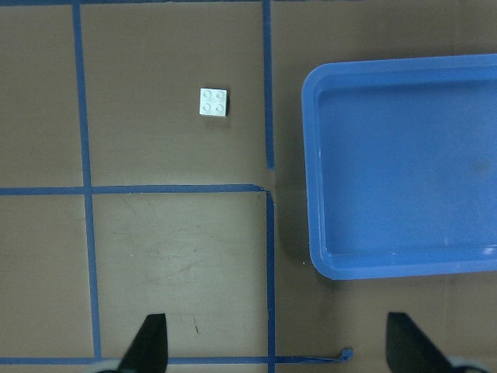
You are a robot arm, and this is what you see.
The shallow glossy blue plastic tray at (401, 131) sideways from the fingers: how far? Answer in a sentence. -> My estimate is 7.1in right.
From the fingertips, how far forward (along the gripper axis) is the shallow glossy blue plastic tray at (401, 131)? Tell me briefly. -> Around 12.7in to go.
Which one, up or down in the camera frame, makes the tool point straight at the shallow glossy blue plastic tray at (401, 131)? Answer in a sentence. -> The answer is up.
